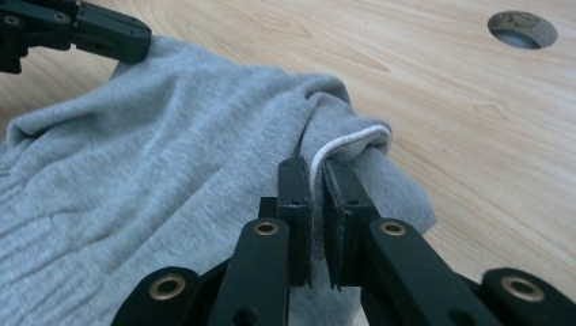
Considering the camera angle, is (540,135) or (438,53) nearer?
(540,135)

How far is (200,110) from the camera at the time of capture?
16.7 cm

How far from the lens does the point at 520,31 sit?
0.795 feet

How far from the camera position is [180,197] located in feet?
0.46

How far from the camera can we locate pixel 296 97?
14.6 centimetres

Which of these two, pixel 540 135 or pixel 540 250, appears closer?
pixel 540 250

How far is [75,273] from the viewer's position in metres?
0.12

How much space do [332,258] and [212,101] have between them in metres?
0.12

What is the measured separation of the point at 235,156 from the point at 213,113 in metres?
0.04

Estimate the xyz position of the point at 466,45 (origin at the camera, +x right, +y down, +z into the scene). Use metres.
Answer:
(0.141, -0.092, 0.230)

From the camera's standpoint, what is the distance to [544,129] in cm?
18.6

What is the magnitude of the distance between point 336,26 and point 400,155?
135 millimetres

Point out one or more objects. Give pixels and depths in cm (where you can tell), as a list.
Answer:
- white cord [351,139]
- garment [204,148]: 14.9 cm

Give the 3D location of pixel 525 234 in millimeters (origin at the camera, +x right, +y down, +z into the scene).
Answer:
(125, 38, 154)

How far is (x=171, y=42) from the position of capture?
0.658ft

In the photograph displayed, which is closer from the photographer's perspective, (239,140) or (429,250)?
(429,250)

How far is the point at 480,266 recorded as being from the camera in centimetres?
14.7

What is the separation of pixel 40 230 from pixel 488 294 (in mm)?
184
